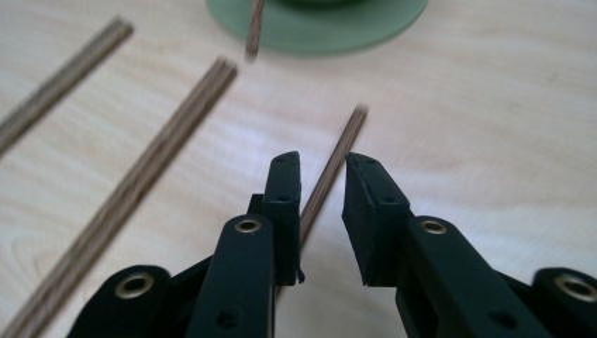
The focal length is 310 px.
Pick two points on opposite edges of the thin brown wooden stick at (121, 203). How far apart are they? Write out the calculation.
Actual size ≈ 1.4 cm
Opposite edges: (111, 195), (132, 212)
Size in pixels = √((132 - 111)² + (212 - 195)²) = 27 px
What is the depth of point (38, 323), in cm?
12.4
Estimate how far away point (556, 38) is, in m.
0.18
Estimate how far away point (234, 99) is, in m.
0.17
